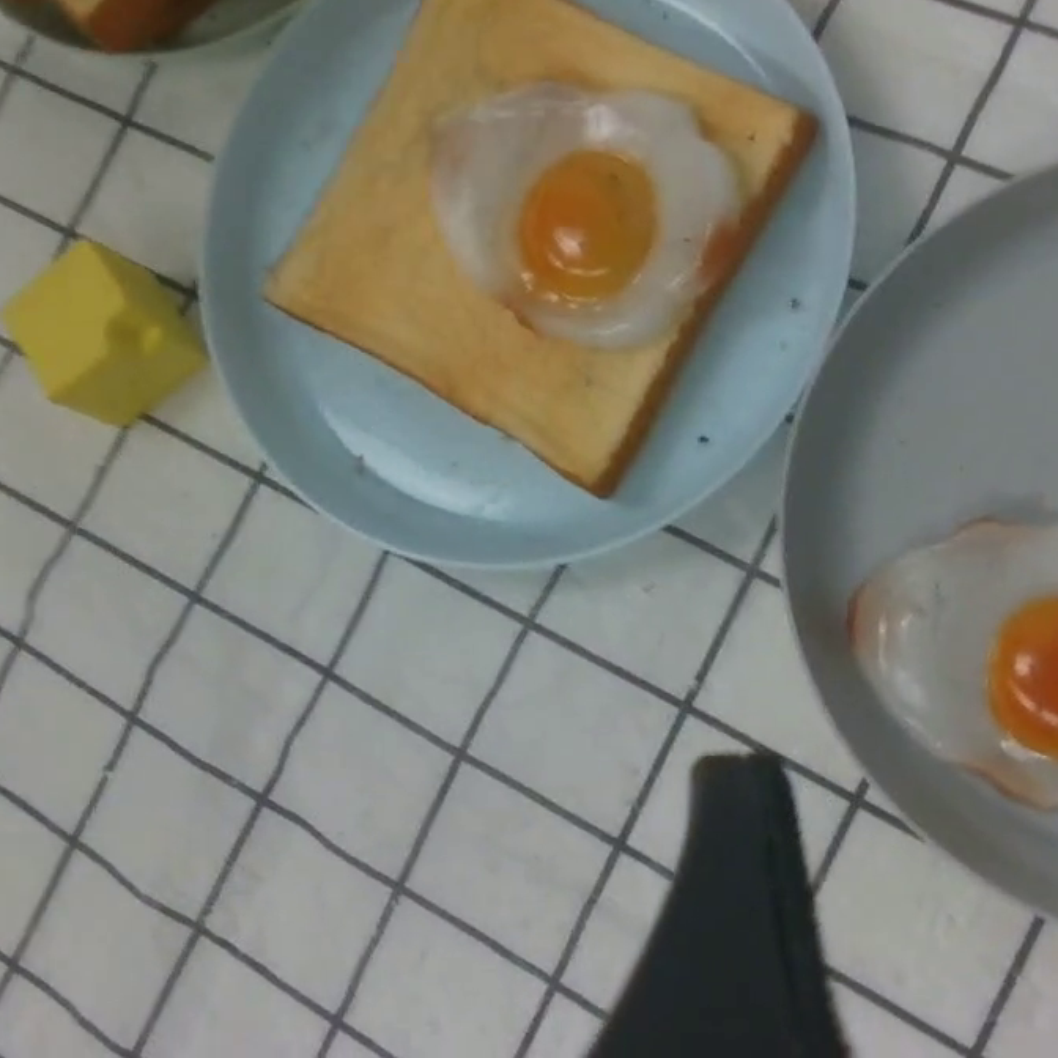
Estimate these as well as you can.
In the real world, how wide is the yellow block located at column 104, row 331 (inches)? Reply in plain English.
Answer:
Width-wise, the yellow block located at column 104, row 331 comes in at 2.0 inches.
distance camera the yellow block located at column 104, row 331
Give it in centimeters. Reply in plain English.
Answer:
Looking through the camera, the yellow block located at column 104, row 331 is about 40.7 centimeters away.
